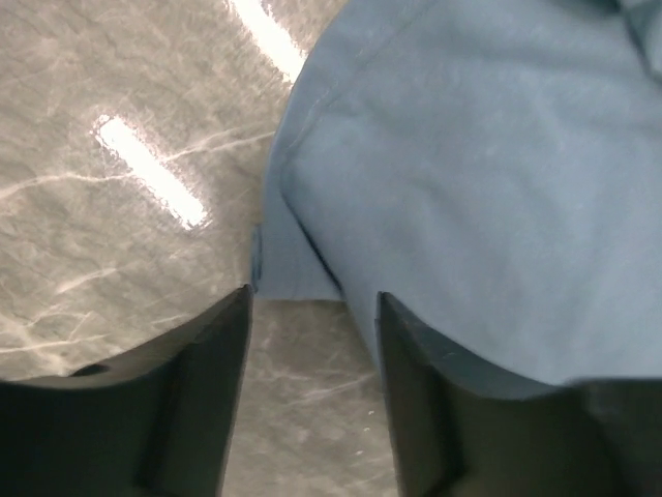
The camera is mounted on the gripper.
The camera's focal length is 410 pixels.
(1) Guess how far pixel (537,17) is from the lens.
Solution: around 17.3 cm
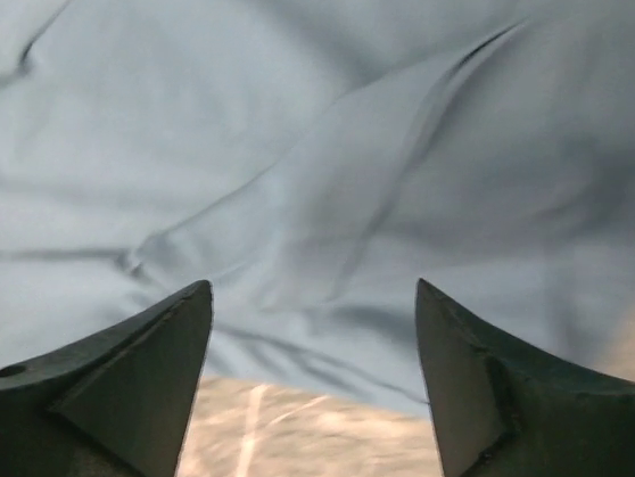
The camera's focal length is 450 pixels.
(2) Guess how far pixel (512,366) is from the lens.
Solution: around 7.8 cm
